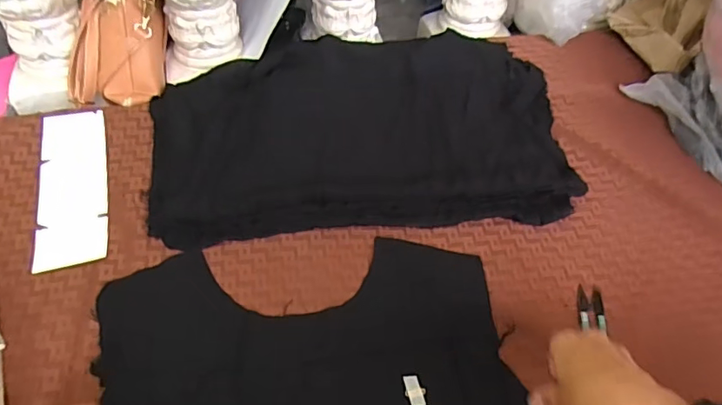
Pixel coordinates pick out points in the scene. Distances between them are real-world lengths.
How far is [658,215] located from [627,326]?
0.162 metres

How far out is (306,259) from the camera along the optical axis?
55.8cm

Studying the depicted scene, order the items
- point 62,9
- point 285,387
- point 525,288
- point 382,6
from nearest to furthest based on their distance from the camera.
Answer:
1. point 285,387
2. point 525,288
3. point 62,9
4. point 382,6

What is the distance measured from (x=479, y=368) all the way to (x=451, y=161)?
245 millimetres

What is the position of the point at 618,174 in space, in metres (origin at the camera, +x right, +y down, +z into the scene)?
(0.324, -0.035, 0.645)

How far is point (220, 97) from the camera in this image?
2.200 feet

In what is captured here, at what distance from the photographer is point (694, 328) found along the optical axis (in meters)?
0.520

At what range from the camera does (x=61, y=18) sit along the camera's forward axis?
673 millimetres

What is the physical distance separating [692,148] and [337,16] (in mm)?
500

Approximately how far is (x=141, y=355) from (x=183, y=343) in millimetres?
37

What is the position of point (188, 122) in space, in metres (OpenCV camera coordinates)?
(-0.217, -0.100, 0.653)

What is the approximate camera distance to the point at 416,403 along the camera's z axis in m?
0.469

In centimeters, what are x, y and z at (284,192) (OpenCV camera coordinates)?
(-8.3, -1.1, 56.4)

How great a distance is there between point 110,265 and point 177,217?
8.1 centimetres

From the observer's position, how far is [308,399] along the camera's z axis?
18.30 inches

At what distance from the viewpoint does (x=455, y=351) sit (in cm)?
49.7

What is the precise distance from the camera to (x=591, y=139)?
672 mm

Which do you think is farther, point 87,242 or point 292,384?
point 87,242

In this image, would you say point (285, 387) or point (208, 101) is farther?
point (208, 101)

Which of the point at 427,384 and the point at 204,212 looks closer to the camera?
the point at 427,384

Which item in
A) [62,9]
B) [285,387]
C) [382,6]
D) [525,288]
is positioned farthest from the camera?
[382,6]

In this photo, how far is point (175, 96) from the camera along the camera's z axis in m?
0.699

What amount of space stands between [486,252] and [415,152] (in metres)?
0.149
